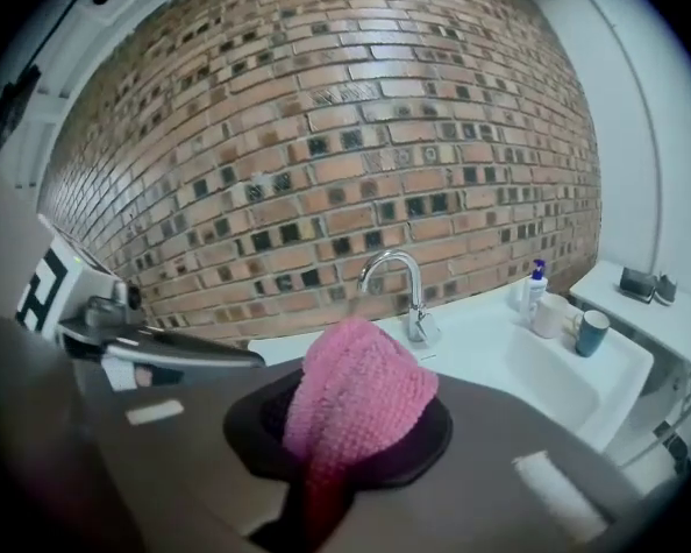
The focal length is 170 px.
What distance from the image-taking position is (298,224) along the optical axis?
397mm

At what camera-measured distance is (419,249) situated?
1.417 ft

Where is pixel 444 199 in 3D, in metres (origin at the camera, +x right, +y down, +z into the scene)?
(0.251, -0.192, 0.386)

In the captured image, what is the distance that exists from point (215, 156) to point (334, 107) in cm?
31.1

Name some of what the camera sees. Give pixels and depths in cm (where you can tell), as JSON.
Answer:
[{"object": "chrome faucet", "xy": [415, 293], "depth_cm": 39.7}, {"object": "bunched pink cloth", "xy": [355, 396]}, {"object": "soap bottle", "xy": [536, 285]}]

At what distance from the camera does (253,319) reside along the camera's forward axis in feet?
1.613

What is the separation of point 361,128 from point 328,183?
5.87 inches

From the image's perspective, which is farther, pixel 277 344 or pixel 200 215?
pixel 277 344

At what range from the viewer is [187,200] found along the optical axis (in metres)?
0.355

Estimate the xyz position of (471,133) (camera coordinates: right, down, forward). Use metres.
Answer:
(0.333, -0.371, 0.319)

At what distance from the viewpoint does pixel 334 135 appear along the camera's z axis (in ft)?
1.072

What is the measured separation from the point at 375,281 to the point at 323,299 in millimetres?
146

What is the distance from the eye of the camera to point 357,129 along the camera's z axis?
32.3 centimetres

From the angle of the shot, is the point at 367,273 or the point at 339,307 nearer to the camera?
the point at 367,273

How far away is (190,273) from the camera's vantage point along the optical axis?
1.409 ft

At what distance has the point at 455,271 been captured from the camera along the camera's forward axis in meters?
0.458

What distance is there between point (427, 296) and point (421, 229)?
19.3 cm

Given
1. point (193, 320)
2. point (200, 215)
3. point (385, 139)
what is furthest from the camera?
point (193, 320)
